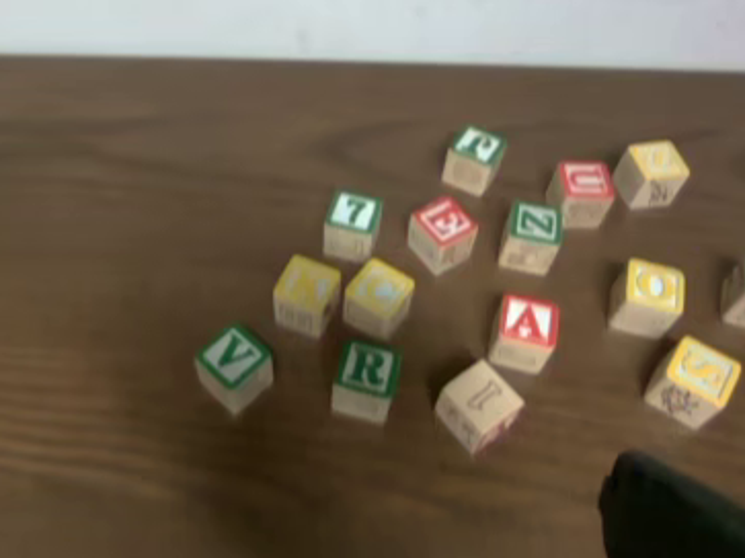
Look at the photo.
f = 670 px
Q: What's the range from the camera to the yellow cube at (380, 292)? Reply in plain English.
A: Along the camera's viewing axis, the yellow cube at (380, 292) is 36.9 cm out.
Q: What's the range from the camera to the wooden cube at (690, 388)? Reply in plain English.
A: Along the camera's viewing axis, the wooden cube at (690, 388) is 33.0 cm out.
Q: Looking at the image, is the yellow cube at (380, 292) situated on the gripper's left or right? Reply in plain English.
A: Horizontally, the yellow cube at (380, 292) is offset from the gripper to the right.
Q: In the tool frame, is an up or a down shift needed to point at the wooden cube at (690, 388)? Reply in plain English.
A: For pointing at the wooden cube at (690, 388), the required vertical shift in the gripper's own frame is down.
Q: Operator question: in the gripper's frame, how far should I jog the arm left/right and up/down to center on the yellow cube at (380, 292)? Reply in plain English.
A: To center the yellow cube at (380, 292) on the tool axis, the gripper moves 5.7 cm to the right and 10.9 cm down.
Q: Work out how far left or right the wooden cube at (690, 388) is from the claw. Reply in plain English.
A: Measured left/right from the fingertips, the wooden cube at (690, 388) sits 20.6 cm to the right.
